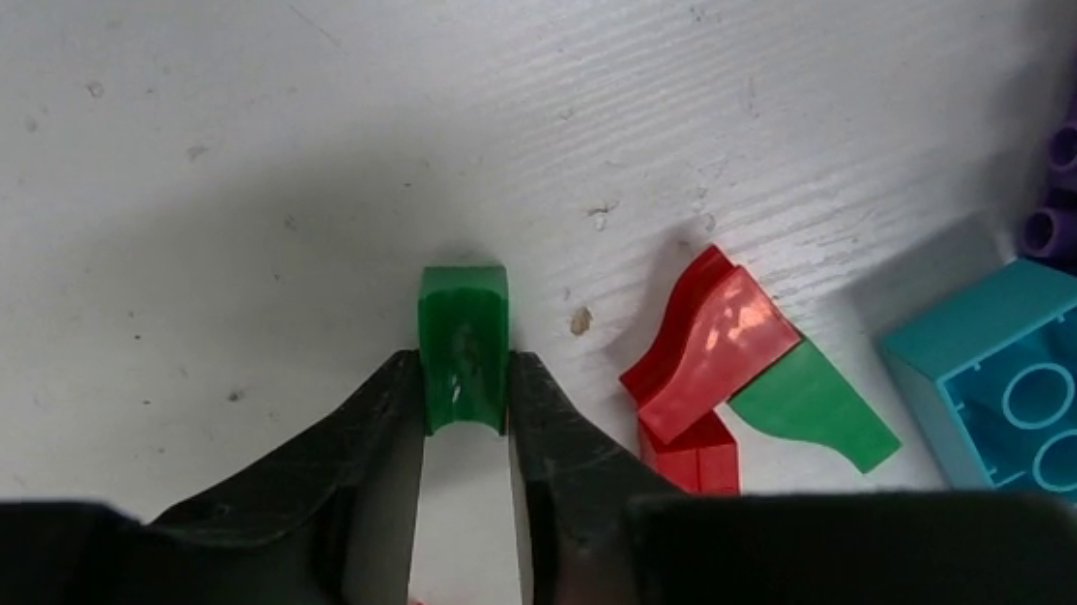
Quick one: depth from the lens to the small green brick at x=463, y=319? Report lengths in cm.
13.7 centimeters.
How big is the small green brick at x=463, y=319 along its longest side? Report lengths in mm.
29 millimeters or so.
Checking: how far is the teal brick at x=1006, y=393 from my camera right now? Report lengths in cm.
About 13.5 centimeters from the camera.
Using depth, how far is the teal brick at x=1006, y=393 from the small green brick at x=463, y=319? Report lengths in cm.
Around 9.9 centimeters.
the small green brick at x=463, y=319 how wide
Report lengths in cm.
Somewhere near 1.6 centimeters.
